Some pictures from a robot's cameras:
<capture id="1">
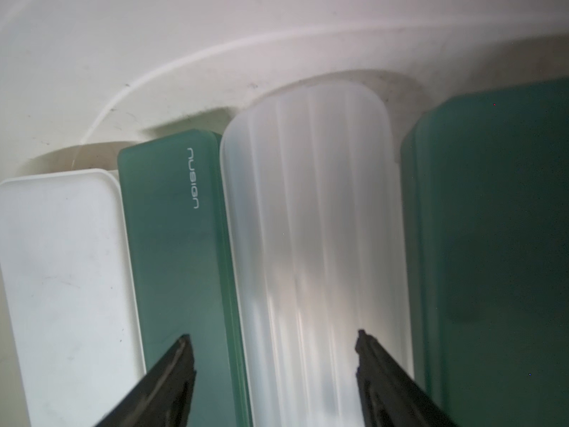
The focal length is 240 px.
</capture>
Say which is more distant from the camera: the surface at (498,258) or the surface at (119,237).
the surface at (119,237)

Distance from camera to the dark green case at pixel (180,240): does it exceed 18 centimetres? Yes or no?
no

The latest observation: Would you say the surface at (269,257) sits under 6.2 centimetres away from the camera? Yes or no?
no

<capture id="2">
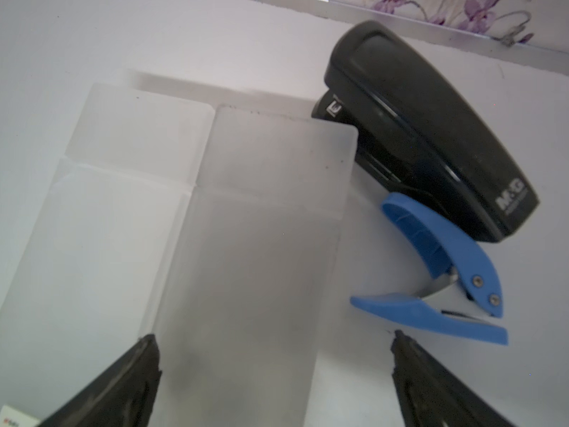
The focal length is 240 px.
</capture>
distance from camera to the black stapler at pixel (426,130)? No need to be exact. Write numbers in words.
ten centimetres

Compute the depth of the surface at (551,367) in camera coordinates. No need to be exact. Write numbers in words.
eleven centimetres

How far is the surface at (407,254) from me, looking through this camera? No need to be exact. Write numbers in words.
twelve centimetres

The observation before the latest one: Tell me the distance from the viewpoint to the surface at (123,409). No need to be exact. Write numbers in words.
six centimetres

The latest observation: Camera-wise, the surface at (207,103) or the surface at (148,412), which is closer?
the surface at (148,412)

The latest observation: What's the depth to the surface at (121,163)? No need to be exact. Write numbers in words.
thirteen centimetres

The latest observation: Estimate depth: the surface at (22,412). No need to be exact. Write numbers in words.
eleven centimetres

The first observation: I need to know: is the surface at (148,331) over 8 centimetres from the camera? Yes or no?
yes

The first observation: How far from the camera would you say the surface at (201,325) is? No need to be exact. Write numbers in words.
thirteen centimetres

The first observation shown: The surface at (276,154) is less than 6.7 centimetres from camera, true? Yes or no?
no

